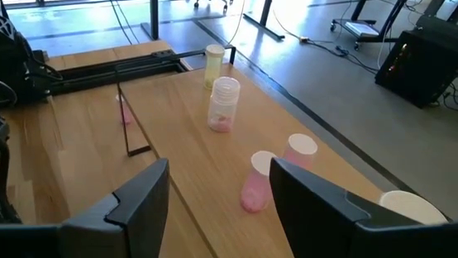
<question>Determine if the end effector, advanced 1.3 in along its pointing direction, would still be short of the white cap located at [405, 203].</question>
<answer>yes</answer>
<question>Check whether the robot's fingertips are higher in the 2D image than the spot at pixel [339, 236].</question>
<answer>Yes.</answer>
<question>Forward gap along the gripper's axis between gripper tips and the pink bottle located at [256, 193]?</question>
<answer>About 0.105 m along the axis.</answer>
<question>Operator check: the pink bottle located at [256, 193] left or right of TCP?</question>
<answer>I'd say right.</answer>
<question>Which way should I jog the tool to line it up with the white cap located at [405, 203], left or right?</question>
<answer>My answer: right.</answer>
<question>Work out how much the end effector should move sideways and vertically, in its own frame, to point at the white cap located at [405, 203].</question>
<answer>Shift 0.143 m right and 0.070 m down.</answer>
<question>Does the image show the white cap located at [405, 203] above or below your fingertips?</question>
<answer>In the image, the white cap located at [405, 203] is below the fingertips.</answer>
